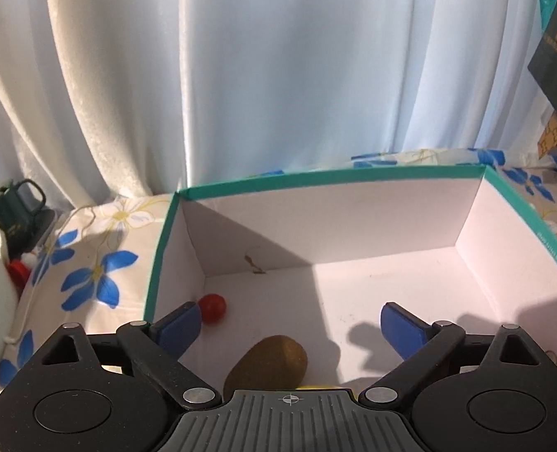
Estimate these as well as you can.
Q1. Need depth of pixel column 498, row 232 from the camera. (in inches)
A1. about 9.3 in

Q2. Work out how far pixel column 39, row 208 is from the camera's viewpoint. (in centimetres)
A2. about 39.2 cm

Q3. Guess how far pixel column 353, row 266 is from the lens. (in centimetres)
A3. about 30.2 cm

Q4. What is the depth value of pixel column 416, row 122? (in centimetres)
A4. about 44.6 cm

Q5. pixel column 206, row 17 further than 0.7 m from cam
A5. nope

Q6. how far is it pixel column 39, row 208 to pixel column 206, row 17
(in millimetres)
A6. about 387 mm

